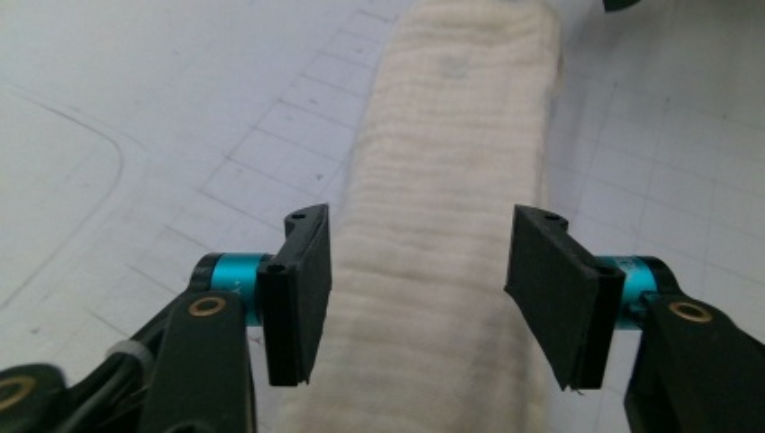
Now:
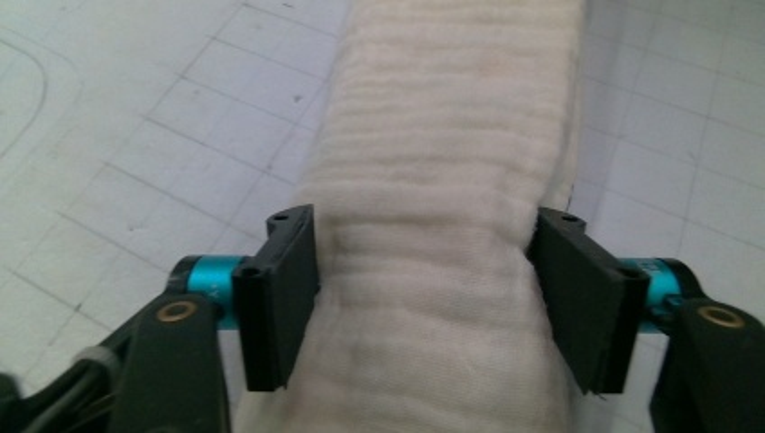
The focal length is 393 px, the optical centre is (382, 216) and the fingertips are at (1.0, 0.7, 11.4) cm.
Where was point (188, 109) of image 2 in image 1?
[232, 183]
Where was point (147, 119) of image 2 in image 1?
[199, 192]
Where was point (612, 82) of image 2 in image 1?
[571, 167]
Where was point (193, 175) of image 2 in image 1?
[235, 238]
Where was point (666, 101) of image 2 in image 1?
[614, 184]
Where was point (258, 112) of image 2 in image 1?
[288, 188]
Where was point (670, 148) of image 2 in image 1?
[616, 222]
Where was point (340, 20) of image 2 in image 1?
[357, 116]
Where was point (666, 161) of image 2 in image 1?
[613, 233]
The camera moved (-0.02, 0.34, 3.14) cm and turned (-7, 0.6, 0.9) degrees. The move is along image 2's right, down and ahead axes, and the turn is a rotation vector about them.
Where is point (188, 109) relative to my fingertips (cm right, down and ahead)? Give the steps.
Match in image 1: (232, 183)
Lens distortion: small
Without the rotation = (232, 183) rotated by (7, -0.6, -0.9) degrees = (224, 136)
Parallax in x = 224 − 188 = 36 px
Pixels from centre = 224 − 382 = -158 px
Depth = (focal length × move right − pixels from centre × move ahead) / parallax = (393 × (-0.02) − (-158) × 3.14) / 36 = (-7.86 − (-496.12)) / 36 = 488.26 / 36 = 13.6 cm
Right of the camera = (x − centre x) × depth / focal length = (188 − 382) × 13.6 / 393 = -6.7 cm
Down from the camera = (y − centre y) × depth / focal length = (109 − 216) × 13.6 / 393 = -3.7 cm
From the fingertips = (right, down, depth) − fingertips = (-6.7, -3.7, 13.6) − (1.0, 0.7, 11.4) = (-7.7, -4.4, 2.2) cm
If I closed now, would that point be between the fingertips? no
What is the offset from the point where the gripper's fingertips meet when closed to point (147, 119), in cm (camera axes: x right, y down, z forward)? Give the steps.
Match in image 1: (199, 192)
Lens distortion: small
Without the rotation = (199, 192) rotated by (7, -0.6, -0.9) degrees = (190, 146)
Parallax in x = 190 − 147 = 43 px
Pixels from centre = 190 − 382 = -192 px
Depth = (focal length × move right − pixels from centre × move ahead) / parallax = (393 × (-0.02) − (-192) × 3.14) / 43 = (-7.86 − (-602.88)) / 43 = 595.02 / 43 = 13.8 cm
Right of the camera = (x − centre x) × depth / focal length = (147 − 382) × 13.8 / 393 = -8.3 cm
Down from the camera = (y − centre y) × depth / focal length = (119 − 216) × 13.8 / 393 = -3.4 cm
From the fingertips = (right, down, depth) − fingertips = (-8.3, -3.4, 13.8) − (1.0, 0.7, 11.4) = (-9.3, -4.1, 2.4) cm
If I closed now, would that point be between the fingertips? no
